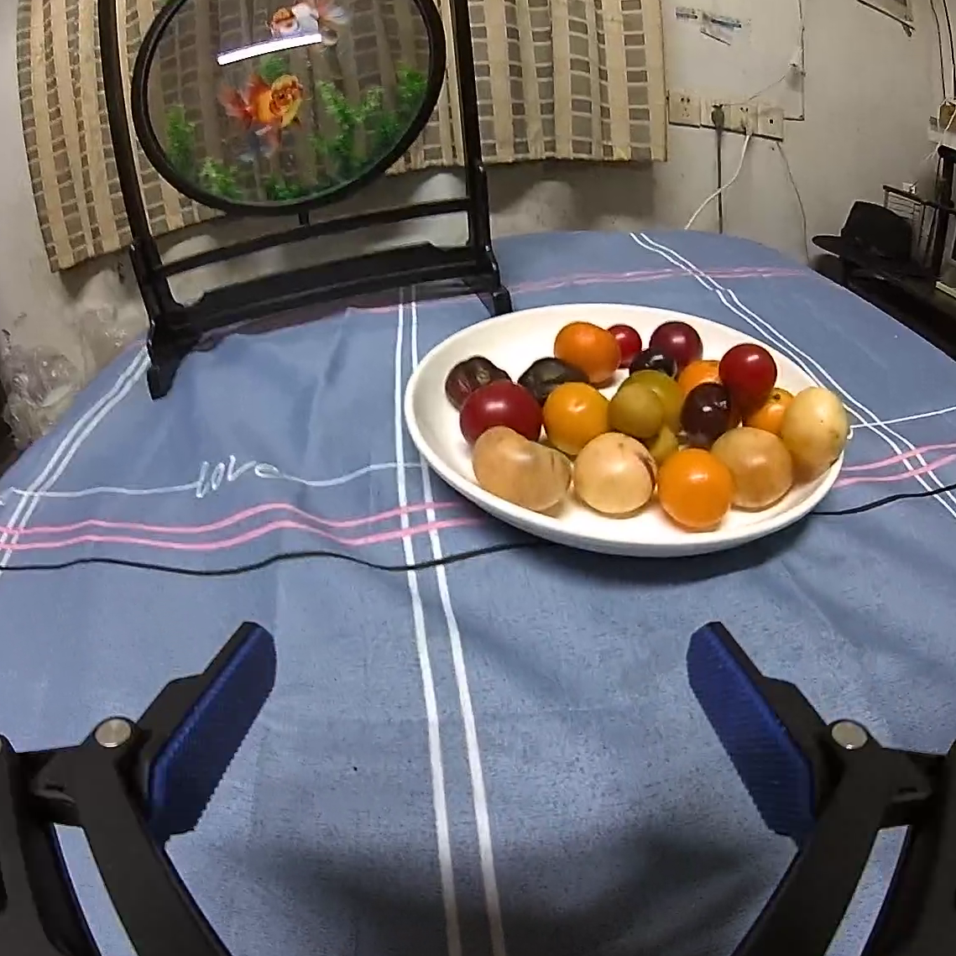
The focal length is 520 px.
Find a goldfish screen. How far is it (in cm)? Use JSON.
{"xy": [284, 71], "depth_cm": 34.0}
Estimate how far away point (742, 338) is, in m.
0.333
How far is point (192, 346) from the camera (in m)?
0.478
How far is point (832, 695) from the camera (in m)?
0.153
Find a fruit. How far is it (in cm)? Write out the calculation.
Position in the image: (647, 415)
Opposite edges: (610, 400), (664, 419)
Apparent size = sqrt((664 - 610)**2 + (419 - 400)**2) = 57 px
True size ~ 2.8 cm
Distance = focal length * true size / apparent size = 520 * 2.8 / 57 = 25.5 cm
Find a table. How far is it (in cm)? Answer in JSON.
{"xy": [311, 598], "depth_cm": 21.9}
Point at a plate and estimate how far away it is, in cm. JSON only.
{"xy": [433, 441], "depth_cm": 26.5}
